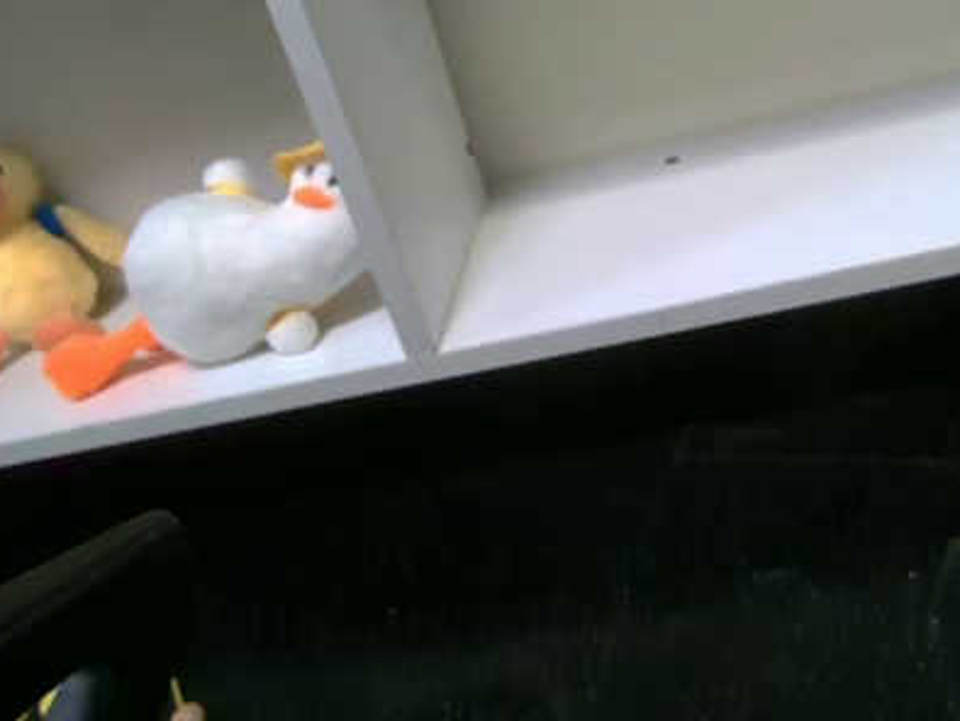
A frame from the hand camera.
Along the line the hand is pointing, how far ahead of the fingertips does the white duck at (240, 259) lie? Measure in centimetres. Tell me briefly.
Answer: Approx. 22.6 cm.
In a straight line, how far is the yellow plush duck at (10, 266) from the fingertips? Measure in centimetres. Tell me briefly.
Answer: About 43.2 cm straight-line.
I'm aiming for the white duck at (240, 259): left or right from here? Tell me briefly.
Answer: Going by the photo, left.
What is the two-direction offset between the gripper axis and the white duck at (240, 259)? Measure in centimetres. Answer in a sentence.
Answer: Go 14.5 cm left and 7.4 cm down.
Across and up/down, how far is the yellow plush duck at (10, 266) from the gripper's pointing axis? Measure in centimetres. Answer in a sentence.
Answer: You'd move 29.9 cm left and 11.1 cm down.
